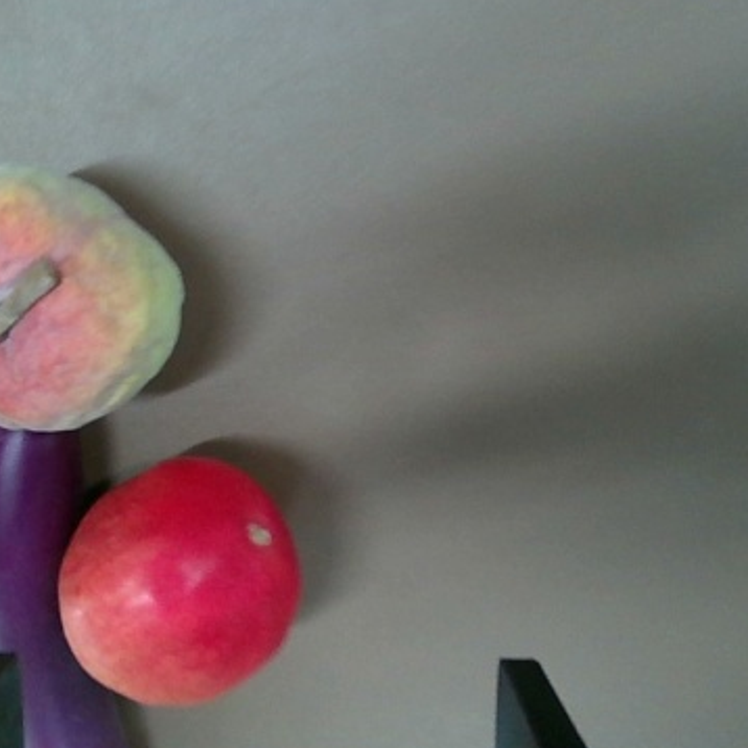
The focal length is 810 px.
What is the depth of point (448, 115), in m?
0.248
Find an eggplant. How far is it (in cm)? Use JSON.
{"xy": [44, 703], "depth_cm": 29.0}
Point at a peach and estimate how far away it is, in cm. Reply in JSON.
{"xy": [38, 297], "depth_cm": 21.3}
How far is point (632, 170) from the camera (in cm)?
24.7
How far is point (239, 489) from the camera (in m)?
0.255
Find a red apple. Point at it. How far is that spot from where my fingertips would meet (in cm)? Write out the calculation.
Where the fingertips would meet: at (267, 675), depth ≈ 16.4 cm
Red apple: at (178, 579), depth ≈ 23.7 cm
Ahead = object depth − fingertip depth = 23.7 − 16.4 = 7.3 cm
Right of the fingertips ≈ -3.1 cm
Down from the fingertips ≈ -0.2 cm
Distance = √(ahead² + right² + down²) = √(7.3² + (-3.1)² + (-0.2)²) = 7.9 cm
